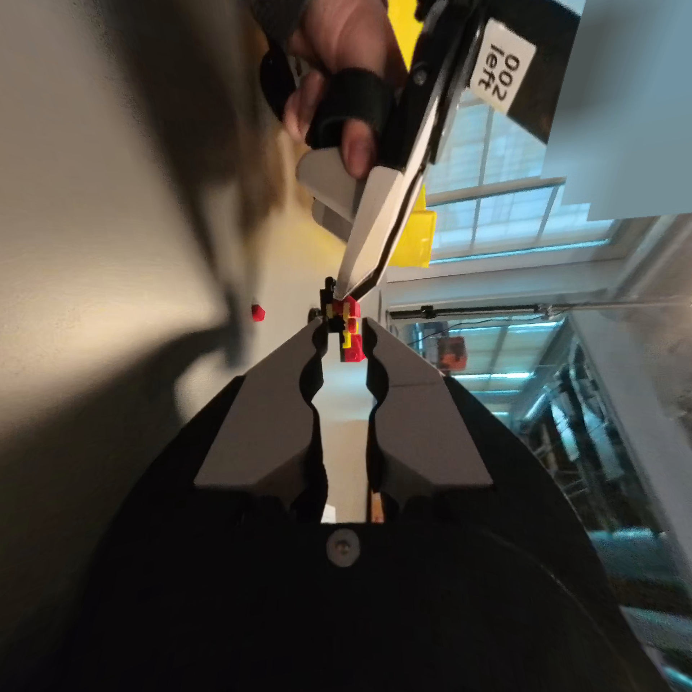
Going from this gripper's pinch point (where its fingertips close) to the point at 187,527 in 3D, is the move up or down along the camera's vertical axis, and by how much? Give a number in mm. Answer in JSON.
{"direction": "down", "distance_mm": 49}

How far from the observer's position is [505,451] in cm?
7.1

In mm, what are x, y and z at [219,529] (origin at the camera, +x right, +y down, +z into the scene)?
(-24, 35, 56)

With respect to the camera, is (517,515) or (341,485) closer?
(517,515)

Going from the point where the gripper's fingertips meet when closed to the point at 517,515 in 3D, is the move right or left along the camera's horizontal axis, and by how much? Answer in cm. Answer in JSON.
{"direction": "right", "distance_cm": 3.5}

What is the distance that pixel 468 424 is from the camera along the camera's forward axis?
7.8 centimetres

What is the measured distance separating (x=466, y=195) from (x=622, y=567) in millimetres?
4270

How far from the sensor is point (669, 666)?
216.4 centimetres

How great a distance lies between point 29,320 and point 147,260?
38mm

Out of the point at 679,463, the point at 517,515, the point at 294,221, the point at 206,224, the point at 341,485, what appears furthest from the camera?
the point at 679,463

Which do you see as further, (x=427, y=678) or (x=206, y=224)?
(x=206, y=224)

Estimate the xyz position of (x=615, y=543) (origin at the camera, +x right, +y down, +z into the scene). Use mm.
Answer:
(2969, 2175, 3195)

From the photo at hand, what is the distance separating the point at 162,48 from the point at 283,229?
0.098 m

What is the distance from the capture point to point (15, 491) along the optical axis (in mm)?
63

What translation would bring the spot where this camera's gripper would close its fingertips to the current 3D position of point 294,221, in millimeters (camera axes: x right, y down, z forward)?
(-38, -78, 62)

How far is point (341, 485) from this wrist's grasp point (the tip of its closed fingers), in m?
0.213

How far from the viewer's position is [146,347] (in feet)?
0.310

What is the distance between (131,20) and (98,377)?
0.378 ft

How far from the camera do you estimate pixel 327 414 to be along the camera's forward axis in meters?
0.268

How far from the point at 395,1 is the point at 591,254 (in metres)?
3.944

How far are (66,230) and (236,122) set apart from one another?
114 millimetres

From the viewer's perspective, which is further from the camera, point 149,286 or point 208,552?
point 149,286

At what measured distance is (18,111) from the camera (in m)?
0.066

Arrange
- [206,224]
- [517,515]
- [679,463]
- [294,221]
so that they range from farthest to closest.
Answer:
[679,463] → [294,221] → [206,224] → [517,515]

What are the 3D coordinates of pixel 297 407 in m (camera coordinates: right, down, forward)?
(-0.014, 0.018, 0.084)

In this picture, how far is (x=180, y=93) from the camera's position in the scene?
0.370 ft

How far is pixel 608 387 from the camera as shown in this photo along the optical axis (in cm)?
260.2
